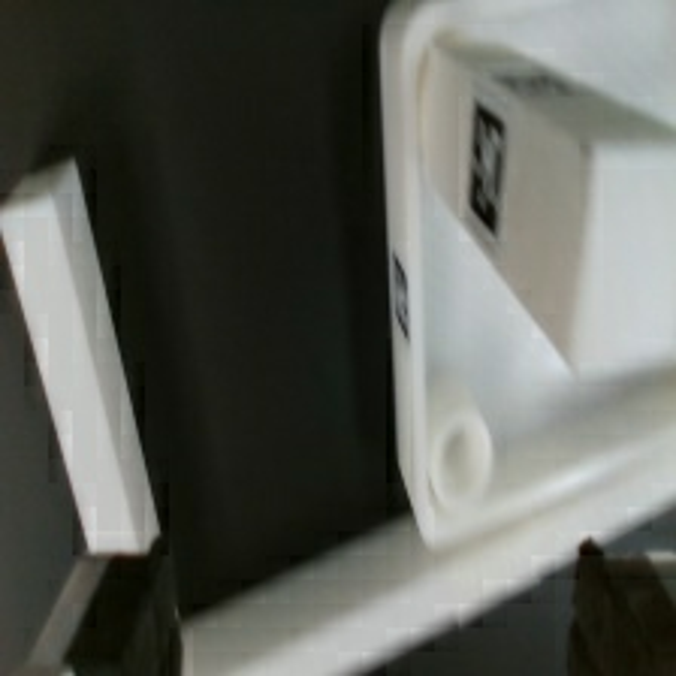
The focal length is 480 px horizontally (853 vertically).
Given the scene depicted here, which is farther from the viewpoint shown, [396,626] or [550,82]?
[396,626]

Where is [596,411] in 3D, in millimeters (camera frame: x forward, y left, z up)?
(290, -154, -27)

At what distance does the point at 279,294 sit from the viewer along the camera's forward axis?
0.241 m

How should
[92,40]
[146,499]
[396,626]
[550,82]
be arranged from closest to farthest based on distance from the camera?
1. [550,82]
2. [92,40]
3. [146,499]
4. [396,626]

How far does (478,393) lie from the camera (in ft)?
0.908

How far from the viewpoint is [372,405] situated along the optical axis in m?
0.267

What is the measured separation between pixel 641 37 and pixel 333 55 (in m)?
0.160

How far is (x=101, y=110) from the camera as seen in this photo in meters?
0.205

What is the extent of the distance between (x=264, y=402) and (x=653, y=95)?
0.227m

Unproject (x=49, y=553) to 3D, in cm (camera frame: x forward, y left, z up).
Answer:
(24.8, 15.2, -6.5)

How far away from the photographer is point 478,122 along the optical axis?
0.169 meters

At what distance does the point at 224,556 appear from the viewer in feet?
0.888

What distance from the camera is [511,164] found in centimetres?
15.1

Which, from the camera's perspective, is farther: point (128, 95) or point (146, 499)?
point (146, 499)

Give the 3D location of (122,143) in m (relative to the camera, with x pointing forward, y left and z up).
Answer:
(0.210, 0.097, 0.047)

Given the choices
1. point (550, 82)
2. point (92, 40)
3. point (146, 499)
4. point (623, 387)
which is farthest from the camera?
point (623, 387)

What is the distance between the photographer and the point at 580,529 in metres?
0.281

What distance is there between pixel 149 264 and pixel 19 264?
0.174 feet

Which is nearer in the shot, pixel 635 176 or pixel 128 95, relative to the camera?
pixel 635 176

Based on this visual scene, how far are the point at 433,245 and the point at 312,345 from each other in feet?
0.229

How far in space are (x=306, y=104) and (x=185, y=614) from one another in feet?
0.579

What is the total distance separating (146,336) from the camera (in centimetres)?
23.3

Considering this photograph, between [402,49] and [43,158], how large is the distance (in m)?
0.156
